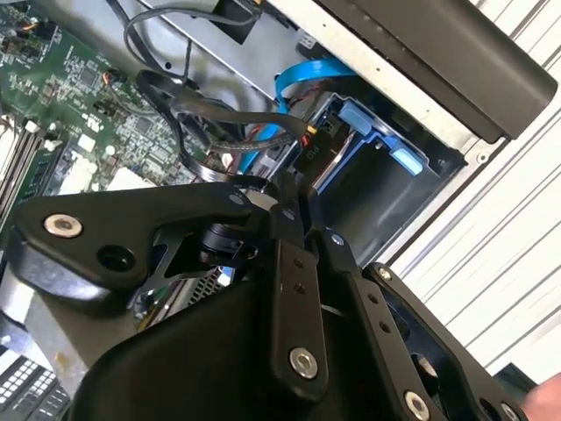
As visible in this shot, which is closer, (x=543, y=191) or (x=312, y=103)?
(x=312, y=103)

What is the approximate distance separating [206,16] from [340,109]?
0.334 ft

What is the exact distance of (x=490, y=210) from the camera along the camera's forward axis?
33.0 cm

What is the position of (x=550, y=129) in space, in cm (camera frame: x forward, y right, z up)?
(30.0, 23.7, 7.0)

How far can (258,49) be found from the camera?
0.678ft

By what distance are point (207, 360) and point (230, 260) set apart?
4.7 centimetres

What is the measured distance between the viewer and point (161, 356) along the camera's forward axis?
0.064 metres

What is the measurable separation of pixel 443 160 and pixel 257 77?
0.388 ft

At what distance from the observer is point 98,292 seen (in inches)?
2.64

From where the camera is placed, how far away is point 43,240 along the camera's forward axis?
0.067 meters

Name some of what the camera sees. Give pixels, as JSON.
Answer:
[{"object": "black disk wire", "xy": [220, 119]}, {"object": "blue flat cable", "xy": [299, 80]}]

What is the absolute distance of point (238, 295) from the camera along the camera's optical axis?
0.287 feet

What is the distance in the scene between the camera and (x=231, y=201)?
0.116m

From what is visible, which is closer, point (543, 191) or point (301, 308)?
point (301, 308)

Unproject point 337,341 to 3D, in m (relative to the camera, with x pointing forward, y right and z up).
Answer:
(0.087, 0.015, -0.033)

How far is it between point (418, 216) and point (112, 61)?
0.932 ft

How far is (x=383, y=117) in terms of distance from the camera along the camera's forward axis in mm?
163

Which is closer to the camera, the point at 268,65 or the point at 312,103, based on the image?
the point at 312,103
